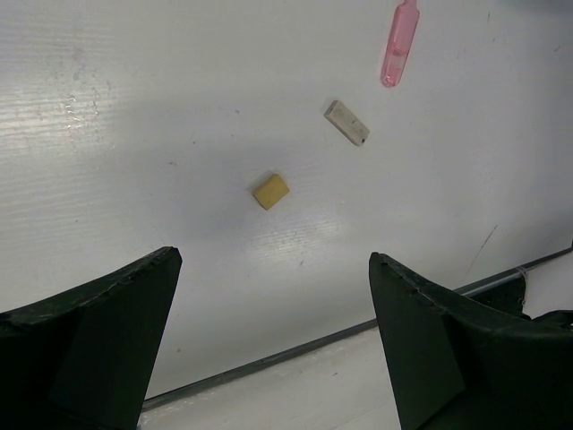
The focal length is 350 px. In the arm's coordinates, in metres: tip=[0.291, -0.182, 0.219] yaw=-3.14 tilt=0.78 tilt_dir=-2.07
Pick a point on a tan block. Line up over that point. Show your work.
Tan block: pixel (273, 190)
Going straight down, the gripper lands at: (187, 192)
Gap right in the picture ~ 0.084 m
Gap up in the picture ~ 0.000 m
Picture right, in the arm's axes = (cos(yaw), sin(yaw)) = (cos(-3.14), sin(-3.14)) = (-1.000, -0.002)
Picture up, in the arm's axes = (-sin(yaw), cos(yaw)) = (0.002, -1.000)
Move = gap right * picture right + gap up * picture up = 0.084 * (-1.000, -0.002) + 0.000 * (0.002, -1.000) = (-0.084, 0.000) m
New position = tip + move = (0.291, -0.182) + (-0.084, 0.000) = (0.207, -0.182) m
Length of the move = sqrt((-0.084)**2 + 0.000**2) = 0.084 m
Lined up before moving (within 0.02 m)? 0.084 >= 0.02, so no
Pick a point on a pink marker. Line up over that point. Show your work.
Pink marker: pixel (406, 15)
Going straight down, the gripper lands at: (187, 192)
Gap right in the picture ~ 0.234 m
Gap up in the picture ~ 0.182 m
Picture right, in the arm's axes = (cos(yaw), sin(yaw)) = (cos(-3.14), sin(-3.14)) = (-1.000, -0.002)
Picture up, in the arm's axes = (-sin(yaw), cos(yaw)) = (0.002, -1.000)
Move = gap right * picture right + gap up * picture up = 0.234 * (-1.000, -0.002) + 0.182 * (0.002, -1.000) = (-0.234, -0.182) m
New position = tip + move = (0.291, -0.182) + (-0.234, -0.182) = (0.057, -0.364) m
Length of the move = sqrt((-0.234)**2 + (-0.182)**2) = 0.296 m
Lined up before moving (within 0.02 m)? 0.296 >= 0.02, so no
